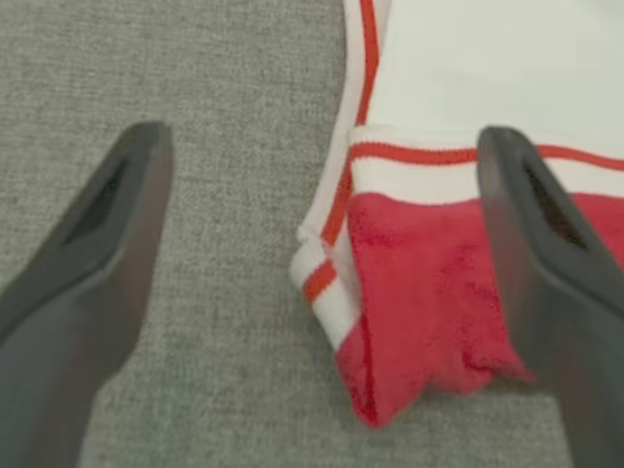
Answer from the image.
> What distance separates point (x=509, y=425) from the camera?
Roughly 15.1 centimeters
> How far into the scene is point (x=416, y=249), counting from the camera?
Roughly 14.5 centimeters
> From the camera, how far is point (x=445, y=131)?
Roughly 16.3 centimeters
> Please compare point (x=467, y=405) and point (x=67, y=347) and say which is nearer to the camera.
Point (x=67, y=347)
> How far away from the viewer does point (x=436, y=129) sit?
Roughly 16.3 centimeters
> Along the viewing direction, how far away is point (x=77, y=66)?
Roughly 17.5 centimeters
